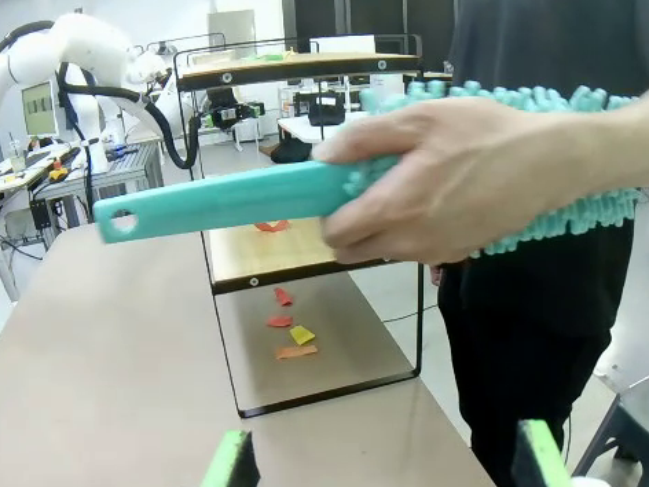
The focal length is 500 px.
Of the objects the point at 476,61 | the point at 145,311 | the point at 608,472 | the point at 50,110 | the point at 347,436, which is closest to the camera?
the point at 347,436

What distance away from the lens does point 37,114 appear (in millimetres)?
2942

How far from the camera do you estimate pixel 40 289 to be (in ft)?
2.767

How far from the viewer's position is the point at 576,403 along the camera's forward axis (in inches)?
59.33

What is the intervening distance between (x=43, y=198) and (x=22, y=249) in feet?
1.102

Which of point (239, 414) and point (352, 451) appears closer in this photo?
point (352, 451)

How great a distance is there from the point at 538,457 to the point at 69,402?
58.5 centimetres

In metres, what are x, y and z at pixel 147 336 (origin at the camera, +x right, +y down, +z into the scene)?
(-0.252, 0.128, 0.666)

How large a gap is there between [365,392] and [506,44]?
44.6 cm

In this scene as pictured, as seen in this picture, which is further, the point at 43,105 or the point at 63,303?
the point at 43,105

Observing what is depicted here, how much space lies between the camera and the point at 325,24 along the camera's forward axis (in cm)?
582.1

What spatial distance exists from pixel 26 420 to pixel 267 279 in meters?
0.367

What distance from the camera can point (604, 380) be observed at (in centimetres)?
159.0

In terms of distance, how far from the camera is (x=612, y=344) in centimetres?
178.0

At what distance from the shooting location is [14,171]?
245.7 centimetres

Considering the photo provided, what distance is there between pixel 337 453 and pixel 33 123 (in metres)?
3.410

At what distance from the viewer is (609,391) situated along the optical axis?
153.1cm

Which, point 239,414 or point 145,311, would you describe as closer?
point 239,414

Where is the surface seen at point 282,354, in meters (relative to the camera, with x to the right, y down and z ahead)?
(-0.053, 0.137, 0.604)

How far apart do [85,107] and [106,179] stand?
383 millimetres

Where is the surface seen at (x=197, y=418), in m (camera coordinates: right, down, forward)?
(-0.141, 0.188, 0.504)

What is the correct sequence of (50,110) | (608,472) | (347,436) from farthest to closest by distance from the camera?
1. (50,110)
2. (608,472)
3. (347,436)

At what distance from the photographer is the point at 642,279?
2.229 m
